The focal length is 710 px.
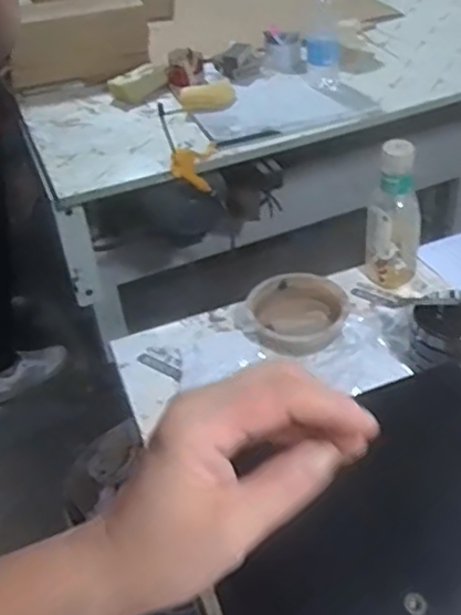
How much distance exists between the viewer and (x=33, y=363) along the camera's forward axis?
2.360 m

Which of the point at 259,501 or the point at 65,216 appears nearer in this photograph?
the point at 259,501

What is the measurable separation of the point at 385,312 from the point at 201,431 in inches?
26.53

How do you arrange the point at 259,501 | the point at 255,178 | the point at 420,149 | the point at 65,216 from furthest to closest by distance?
the point at 420,149 → the point at 255,178 → the point at 65,216 → the point at 259,501

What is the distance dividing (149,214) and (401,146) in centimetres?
81.3

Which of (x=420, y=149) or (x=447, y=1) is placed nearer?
(x=447, y=1)

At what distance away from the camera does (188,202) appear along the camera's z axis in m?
1.441

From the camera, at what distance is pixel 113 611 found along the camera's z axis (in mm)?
307

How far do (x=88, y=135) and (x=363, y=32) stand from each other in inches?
28.66

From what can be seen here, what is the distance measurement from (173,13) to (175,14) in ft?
0.078

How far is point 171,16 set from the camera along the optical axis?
1954 millimetres

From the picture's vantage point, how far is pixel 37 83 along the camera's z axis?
5.593ft

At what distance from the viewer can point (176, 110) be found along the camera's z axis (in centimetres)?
145.8

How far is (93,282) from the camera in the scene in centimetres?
144.8

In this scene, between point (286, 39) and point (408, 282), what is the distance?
81.3 centimetres

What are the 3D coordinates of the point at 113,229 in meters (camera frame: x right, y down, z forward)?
(-0.288, -0.194, 1.745)

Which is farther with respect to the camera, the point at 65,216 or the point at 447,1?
the point at 447,1

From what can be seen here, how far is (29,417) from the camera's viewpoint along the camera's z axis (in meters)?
2.384

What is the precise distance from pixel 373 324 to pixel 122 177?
1.985ft

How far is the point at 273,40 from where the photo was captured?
1550 mm

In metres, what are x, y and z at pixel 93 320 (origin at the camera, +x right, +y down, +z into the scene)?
(-0.465, 0.039, 2.445)

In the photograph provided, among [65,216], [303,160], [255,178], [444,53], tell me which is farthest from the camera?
[303,160]

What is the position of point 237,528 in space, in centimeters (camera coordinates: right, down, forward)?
(0.3, 8.9, 29.5)
